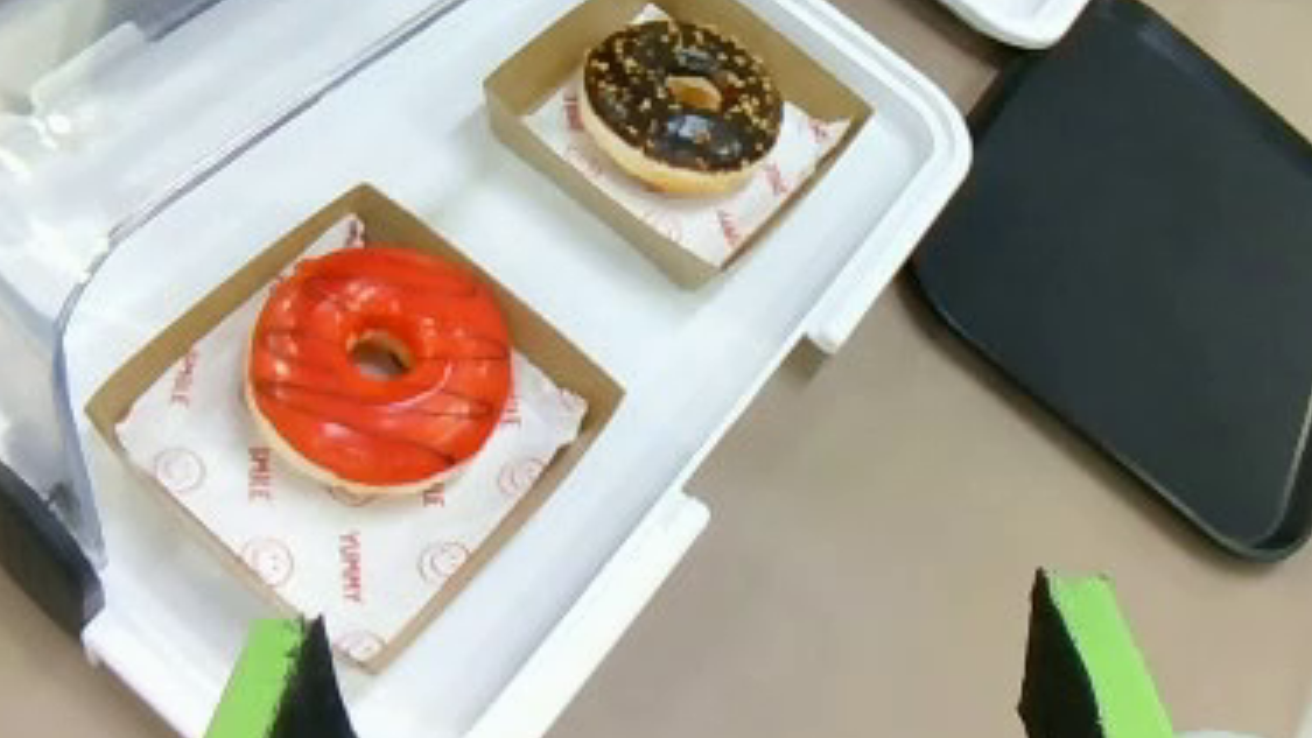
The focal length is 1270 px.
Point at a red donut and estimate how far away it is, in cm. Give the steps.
Position in the image: (383, 348)
Edge pixels: (251, 359), (509, 380)
Size in the image = sqrt((509 - 251)^2 + (380 - 359)^2) = 259 px
True size: about 9.1 cm
Depth = focal length * true size / size in the image = 1270 * 9.1 / 259 = 44.6 cm
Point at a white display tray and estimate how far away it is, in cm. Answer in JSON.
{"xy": [460, 708], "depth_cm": 40.1}
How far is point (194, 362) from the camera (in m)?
0.44
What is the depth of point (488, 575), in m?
0.43
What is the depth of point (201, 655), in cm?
37.1
